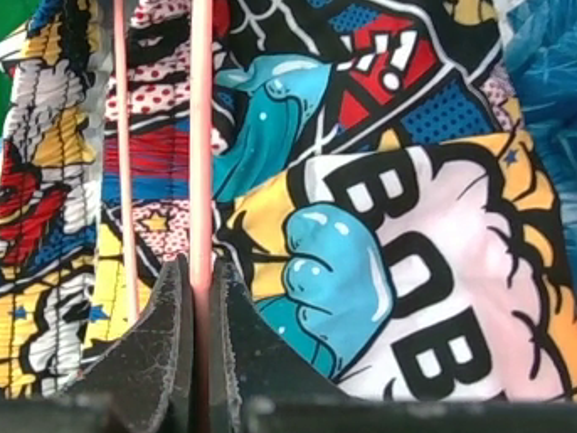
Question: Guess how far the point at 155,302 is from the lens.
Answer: 0.117 m

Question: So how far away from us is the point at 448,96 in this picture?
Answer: 0.266 m

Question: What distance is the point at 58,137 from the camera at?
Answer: 0.258 m

